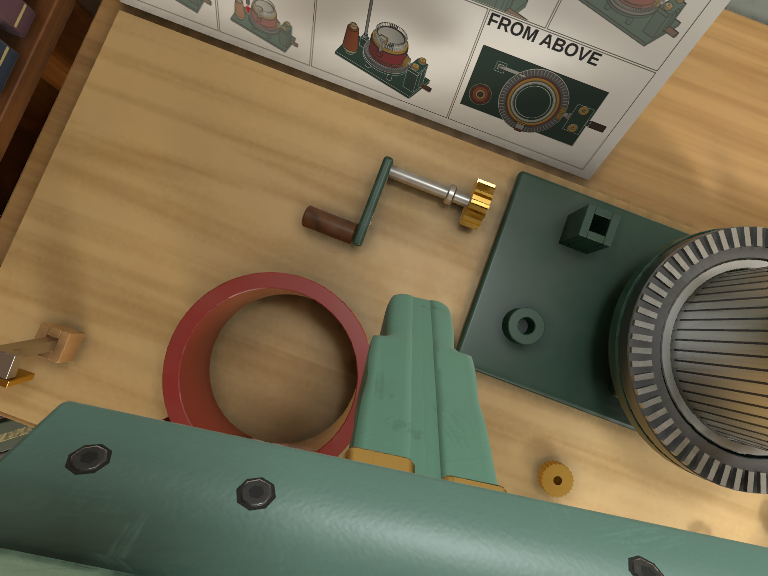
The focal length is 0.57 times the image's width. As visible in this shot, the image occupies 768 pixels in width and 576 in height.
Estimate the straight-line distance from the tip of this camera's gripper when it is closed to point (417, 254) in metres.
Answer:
0.218

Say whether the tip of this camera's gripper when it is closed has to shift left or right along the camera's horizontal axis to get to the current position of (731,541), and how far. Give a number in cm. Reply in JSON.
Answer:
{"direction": "right", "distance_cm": 4.0}

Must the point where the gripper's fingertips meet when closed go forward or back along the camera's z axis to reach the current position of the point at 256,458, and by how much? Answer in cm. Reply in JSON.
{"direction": "back", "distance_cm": 9.1}

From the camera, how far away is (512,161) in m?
0.375

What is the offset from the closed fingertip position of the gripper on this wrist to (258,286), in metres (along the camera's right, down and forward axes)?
(-0.094, -0.013, 0.149)

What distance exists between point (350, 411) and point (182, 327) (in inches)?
4.86

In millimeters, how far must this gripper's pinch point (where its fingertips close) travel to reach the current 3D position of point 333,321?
213

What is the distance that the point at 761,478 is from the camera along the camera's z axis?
0.940ft

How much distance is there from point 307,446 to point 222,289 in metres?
0.127

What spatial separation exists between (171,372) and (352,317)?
12.3cm

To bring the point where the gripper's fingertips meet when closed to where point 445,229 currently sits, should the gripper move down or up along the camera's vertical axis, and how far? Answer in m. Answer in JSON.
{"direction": "up", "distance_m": 0.060}

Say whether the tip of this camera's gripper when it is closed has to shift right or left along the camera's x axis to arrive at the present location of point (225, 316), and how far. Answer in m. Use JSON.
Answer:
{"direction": "left", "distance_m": 0.129}

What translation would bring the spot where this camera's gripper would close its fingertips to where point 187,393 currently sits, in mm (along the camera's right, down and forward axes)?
(-143, 59, 153)

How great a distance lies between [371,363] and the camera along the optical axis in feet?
0.354

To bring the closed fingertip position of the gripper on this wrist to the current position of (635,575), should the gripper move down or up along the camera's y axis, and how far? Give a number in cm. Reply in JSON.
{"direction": "down", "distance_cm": 2.4}

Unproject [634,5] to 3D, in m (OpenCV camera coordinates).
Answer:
(0.154, -0.174, 0.278)

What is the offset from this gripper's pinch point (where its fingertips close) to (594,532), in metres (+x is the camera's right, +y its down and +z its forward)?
(0.018, 0.021, -0.091)

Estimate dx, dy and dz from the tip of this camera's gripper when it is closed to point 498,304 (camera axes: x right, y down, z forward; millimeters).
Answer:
(79, 1, 201)

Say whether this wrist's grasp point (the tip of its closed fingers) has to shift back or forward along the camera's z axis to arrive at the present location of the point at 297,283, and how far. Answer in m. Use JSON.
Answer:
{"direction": "forward", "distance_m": 0.150}

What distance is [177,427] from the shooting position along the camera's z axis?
2.45 inches
